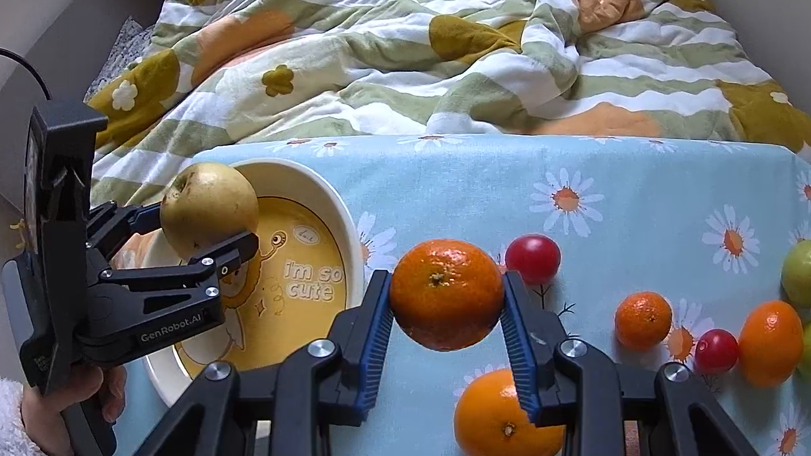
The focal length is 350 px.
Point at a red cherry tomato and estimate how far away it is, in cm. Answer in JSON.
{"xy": [533, 256], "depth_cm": 19.8}
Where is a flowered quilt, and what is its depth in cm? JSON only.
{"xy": [415, 32], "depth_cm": 59.2}
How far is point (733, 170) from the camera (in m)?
0.236
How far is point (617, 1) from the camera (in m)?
0.645
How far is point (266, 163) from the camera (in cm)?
23.8
